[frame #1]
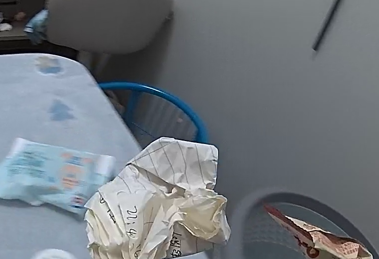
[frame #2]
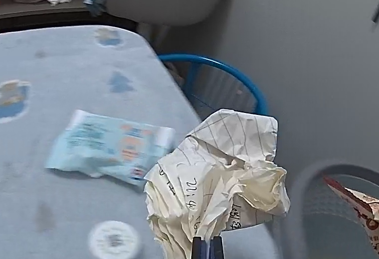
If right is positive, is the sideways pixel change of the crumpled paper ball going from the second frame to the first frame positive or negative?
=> negative
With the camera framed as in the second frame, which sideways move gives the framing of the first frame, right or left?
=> right
